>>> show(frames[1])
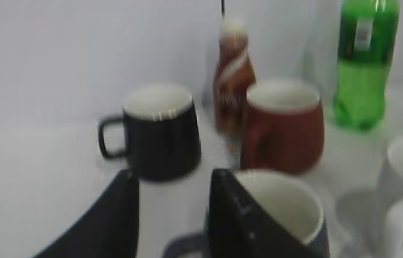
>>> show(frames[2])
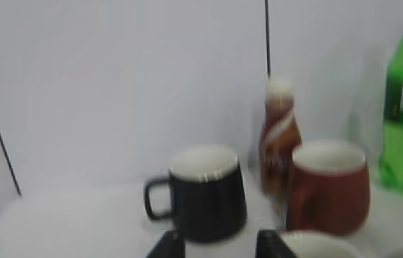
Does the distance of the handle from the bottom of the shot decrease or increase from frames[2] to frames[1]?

increase

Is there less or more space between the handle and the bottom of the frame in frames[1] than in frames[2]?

more

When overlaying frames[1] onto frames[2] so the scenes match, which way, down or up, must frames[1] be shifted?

down

